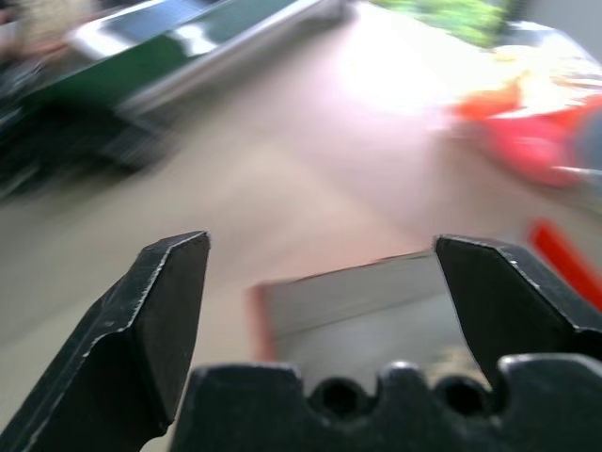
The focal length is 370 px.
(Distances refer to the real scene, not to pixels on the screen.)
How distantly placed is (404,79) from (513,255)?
0.45 metres

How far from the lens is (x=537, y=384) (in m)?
0.05

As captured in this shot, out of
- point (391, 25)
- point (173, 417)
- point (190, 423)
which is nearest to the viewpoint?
point (190, 423)

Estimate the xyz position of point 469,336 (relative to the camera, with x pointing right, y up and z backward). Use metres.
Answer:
(0.041, -0.026, -0.086)

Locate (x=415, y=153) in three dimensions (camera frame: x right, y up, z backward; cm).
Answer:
(12.4, 7.4, -38.6)

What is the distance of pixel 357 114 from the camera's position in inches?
16.83

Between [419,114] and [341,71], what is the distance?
0.12m

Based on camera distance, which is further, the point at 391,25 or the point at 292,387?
the point at 391,25

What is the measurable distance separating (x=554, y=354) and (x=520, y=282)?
0.043 feet

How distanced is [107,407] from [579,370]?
0.07 meters

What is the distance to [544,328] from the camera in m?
0.06

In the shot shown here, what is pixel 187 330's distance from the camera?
81 mm

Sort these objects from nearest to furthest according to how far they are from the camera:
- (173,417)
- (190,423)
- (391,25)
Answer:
1. (190,423)
2. (173,417)
3. (391,25)

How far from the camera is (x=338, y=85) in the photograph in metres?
0.46

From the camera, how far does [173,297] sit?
73mm

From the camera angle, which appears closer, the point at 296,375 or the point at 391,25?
the point at 296,375

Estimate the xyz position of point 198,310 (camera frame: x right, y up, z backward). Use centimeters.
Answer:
(-2.4, -2.1, -9.2)

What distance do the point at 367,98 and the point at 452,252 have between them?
38.5cm

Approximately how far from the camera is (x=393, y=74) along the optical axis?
1.553 feet

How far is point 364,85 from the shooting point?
45.9cm

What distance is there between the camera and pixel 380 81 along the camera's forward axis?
46.3 centimetres

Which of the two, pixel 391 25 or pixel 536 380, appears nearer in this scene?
pixel 536 380
